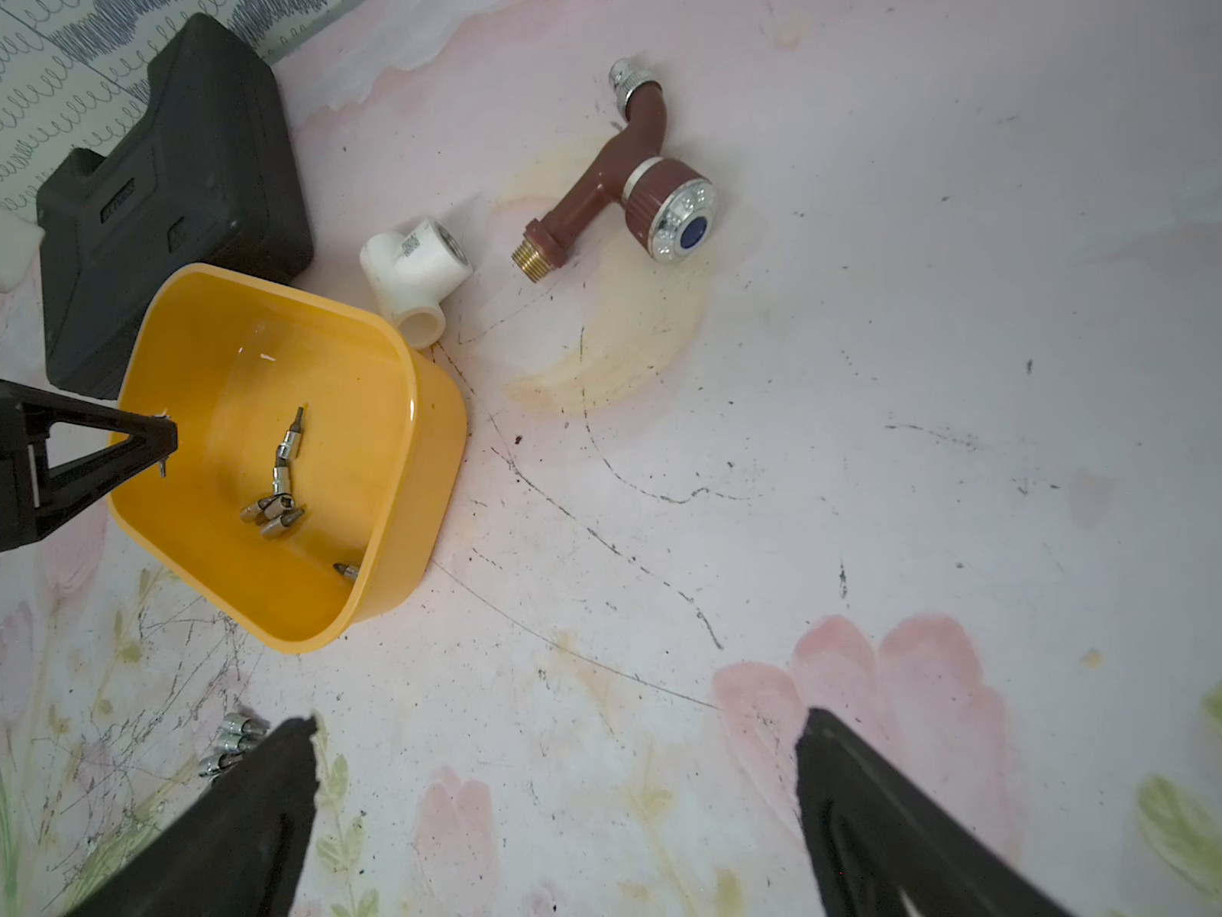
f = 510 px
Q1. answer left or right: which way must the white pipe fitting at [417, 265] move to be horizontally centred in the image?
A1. right

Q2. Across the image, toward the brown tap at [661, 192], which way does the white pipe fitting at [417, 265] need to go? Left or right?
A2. right

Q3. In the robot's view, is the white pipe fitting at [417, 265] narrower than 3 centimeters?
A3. no

